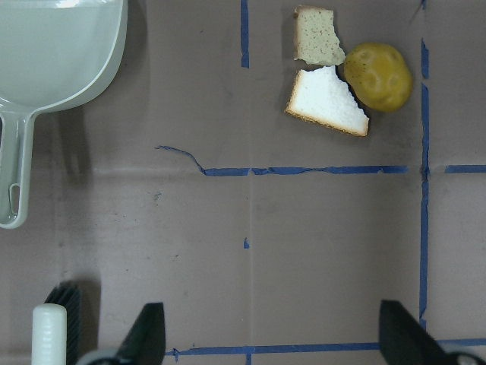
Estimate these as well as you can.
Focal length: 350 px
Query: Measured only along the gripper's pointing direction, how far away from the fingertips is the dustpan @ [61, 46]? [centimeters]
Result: roughly 31.1cm
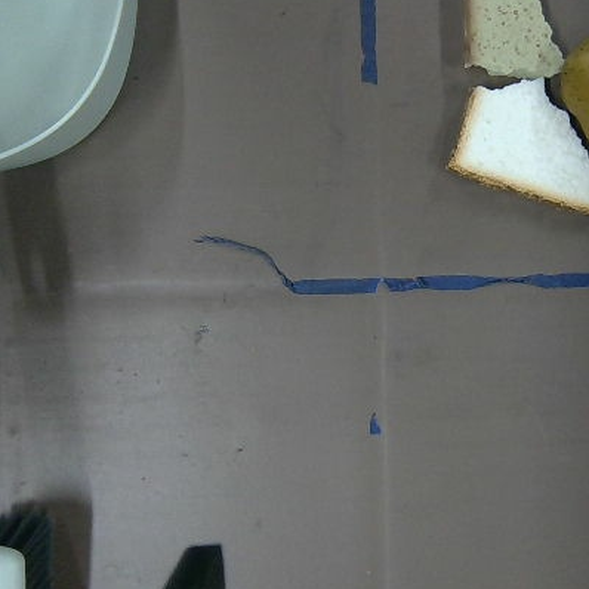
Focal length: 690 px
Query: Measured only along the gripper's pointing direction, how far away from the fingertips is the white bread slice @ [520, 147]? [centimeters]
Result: roughly 30.5cm
